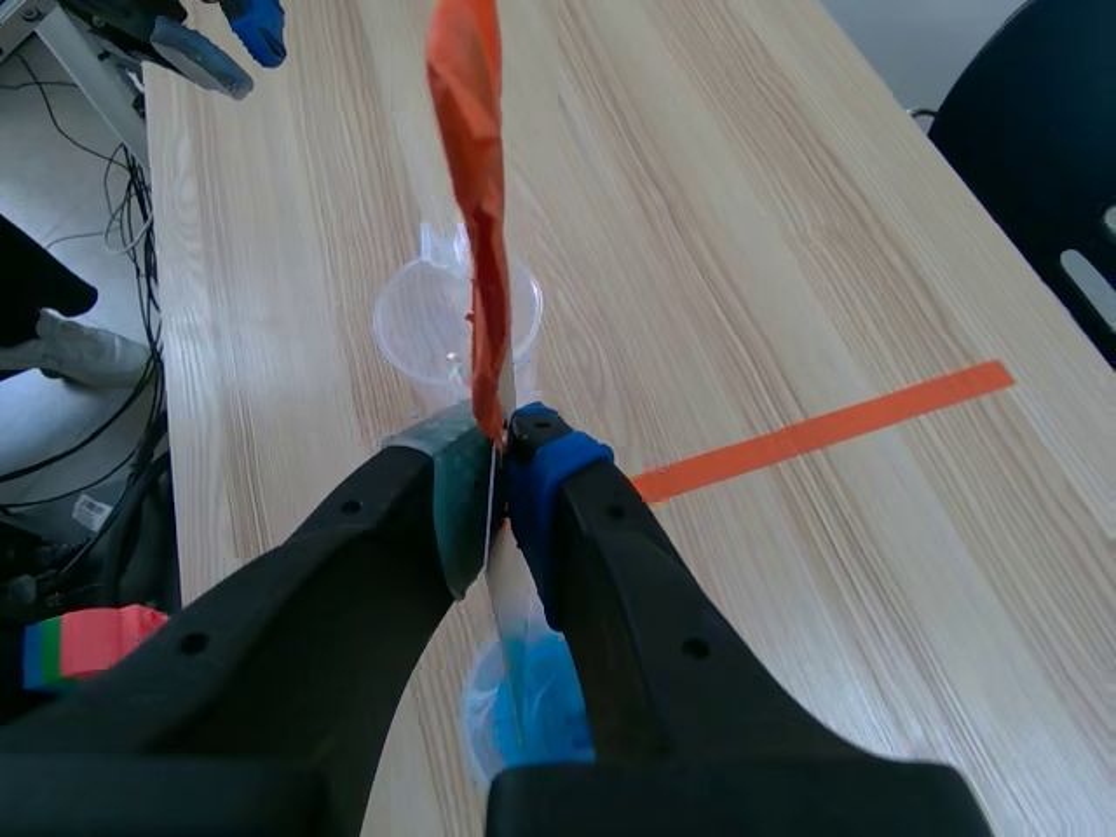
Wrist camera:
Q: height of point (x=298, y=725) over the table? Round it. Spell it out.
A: thirty-three centimetres
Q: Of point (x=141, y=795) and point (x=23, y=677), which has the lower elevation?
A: point (x=23, y=677)
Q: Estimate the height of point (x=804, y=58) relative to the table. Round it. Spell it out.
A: zero centimetres
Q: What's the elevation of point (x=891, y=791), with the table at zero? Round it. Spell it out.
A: thirty-five centimetres
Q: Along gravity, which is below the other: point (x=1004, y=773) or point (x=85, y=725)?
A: point (x=1004, y=773)
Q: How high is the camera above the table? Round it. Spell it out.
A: forty centimetres
